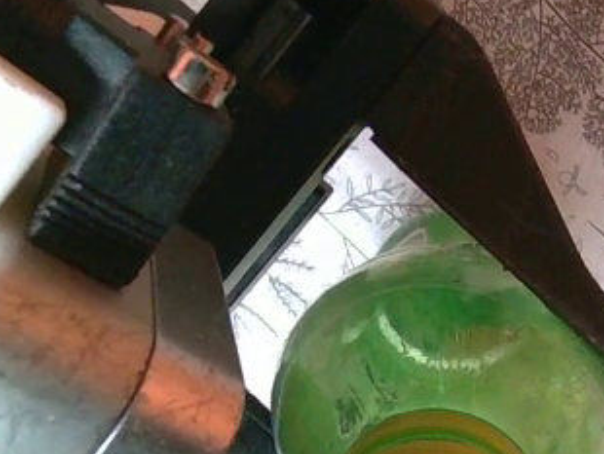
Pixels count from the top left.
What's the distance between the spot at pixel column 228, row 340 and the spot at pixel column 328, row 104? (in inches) roughly 2.0 in
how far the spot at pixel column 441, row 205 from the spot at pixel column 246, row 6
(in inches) roughly 1.6 in
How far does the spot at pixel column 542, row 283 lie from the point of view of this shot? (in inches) roughly 4.7 in
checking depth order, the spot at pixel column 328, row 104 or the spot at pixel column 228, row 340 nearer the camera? the spot at pixel column 228, row 340
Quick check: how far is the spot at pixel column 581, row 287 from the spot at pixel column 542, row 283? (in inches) roughly 0.3 in
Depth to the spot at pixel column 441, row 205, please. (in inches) roughly 4.5 in
